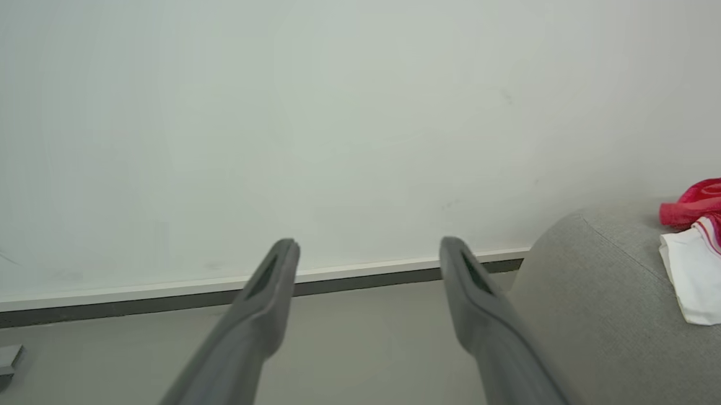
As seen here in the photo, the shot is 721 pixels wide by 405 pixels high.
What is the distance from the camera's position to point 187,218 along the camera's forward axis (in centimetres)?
62.8

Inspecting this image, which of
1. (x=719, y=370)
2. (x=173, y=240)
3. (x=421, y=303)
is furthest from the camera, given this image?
(x=421, y=303)

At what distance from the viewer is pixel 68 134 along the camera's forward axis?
51.5 centimetres

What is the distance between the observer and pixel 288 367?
0.628 metres

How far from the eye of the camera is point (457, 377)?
25.34 inches

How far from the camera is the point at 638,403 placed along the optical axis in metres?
0.396

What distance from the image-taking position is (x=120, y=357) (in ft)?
2.006

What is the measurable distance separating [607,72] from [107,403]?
42.37 inches

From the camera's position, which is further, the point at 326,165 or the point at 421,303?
the point at 421,303

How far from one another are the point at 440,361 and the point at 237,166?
20.67 inches

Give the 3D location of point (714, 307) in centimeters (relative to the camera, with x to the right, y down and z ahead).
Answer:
(38.4, 11.3, 35.9)

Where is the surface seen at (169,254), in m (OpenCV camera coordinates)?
(-0.360, 0.099, 0.654)

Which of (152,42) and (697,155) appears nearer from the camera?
(152,42)

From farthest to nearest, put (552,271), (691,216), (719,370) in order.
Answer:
(552,271)
(691,216)
(719,370)

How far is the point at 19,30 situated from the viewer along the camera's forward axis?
0.441 meters

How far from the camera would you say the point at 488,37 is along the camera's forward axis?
0.599m

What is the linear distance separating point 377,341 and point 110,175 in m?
0.559

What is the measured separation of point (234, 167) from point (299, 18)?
0.845ft

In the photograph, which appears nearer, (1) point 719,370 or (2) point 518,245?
(1) point 719,370

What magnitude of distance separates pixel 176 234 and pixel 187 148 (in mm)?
172

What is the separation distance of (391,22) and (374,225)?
37.6cm

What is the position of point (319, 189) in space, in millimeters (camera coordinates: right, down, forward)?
(-77, -25, 664)

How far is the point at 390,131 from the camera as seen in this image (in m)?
0.640
